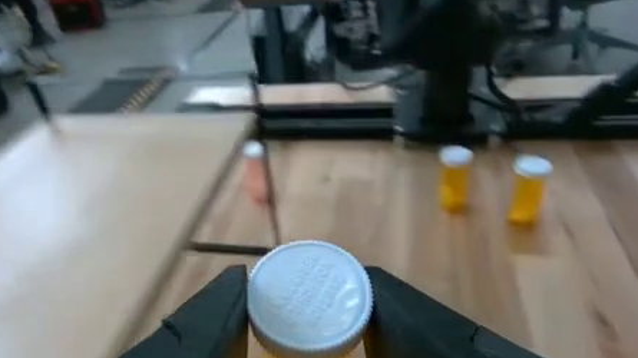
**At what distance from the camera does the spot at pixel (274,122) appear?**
About 640 millimeters.

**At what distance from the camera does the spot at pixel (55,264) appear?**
About 231 millimeters.

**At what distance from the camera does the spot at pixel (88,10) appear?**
About 4622 millimeters.

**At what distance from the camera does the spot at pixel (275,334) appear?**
About 87 millimeters.

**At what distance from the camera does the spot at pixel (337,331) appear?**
About 89 millimeters.

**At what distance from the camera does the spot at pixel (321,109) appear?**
About 657 millimeters.

